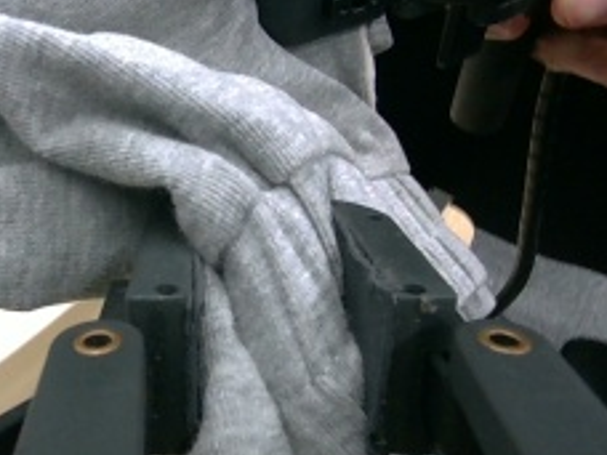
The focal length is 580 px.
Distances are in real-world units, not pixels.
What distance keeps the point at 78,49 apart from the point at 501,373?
75 mm

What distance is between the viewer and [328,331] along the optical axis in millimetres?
89

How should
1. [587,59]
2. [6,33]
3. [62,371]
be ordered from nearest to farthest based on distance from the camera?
[62,371] → [6,33] → [587,59]

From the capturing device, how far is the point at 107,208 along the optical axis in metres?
0.099

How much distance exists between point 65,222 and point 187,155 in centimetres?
2.5

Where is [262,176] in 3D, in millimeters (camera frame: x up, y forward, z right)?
(9, 97, -7)

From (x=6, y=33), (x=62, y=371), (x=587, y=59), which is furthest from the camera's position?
(x=587, y=59)

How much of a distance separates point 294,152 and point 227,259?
0.84 inches

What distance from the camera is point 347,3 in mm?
162

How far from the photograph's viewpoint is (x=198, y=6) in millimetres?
130

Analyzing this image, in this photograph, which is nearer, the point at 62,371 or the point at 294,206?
the point at 62,371

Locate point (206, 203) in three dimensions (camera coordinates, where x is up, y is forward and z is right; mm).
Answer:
(4, 90, -15)

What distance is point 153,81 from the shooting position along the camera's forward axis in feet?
0.297

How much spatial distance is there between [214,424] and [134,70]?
0.056 m

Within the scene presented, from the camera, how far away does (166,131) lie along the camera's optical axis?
9.5 centimetres

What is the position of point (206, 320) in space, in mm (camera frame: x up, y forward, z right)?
(-14, 88, -15)

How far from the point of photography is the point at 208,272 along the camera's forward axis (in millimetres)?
91

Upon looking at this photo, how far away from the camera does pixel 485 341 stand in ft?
0.244

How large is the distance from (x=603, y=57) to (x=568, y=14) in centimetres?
5.0

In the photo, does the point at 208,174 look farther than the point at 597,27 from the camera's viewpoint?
No

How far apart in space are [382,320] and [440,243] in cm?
4.6

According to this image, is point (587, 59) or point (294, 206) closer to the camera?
point (294, 206)

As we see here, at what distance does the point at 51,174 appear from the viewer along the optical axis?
95 millimetres
